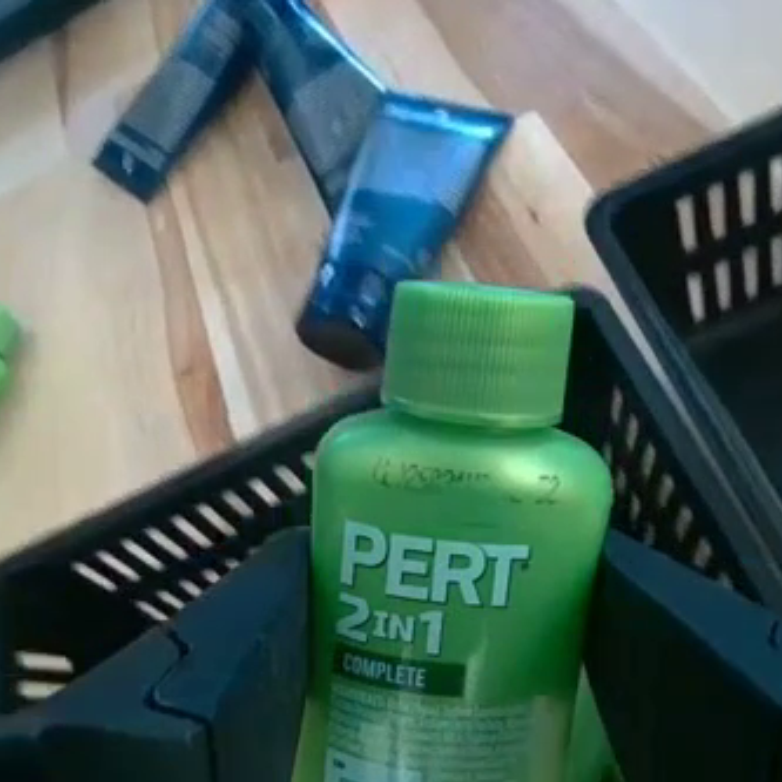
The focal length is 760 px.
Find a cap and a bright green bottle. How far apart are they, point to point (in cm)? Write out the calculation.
Cap: pixel (477, 336), depth ≈ 8.5 cm
Bright green bottle: pixel (463, 494), depth ≈ 8.3 cm
Offset in the image plane ≈ 1.8 cm
Depth offset = 8.5 - 8.3 = 0.2 cm
Total distance = √(offset in the image plane² + depth offset²) = √(1.8² + 0.2²) = 1.8 cm
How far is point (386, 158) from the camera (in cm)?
23.9
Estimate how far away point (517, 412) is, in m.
0.09
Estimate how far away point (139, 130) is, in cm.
30.2
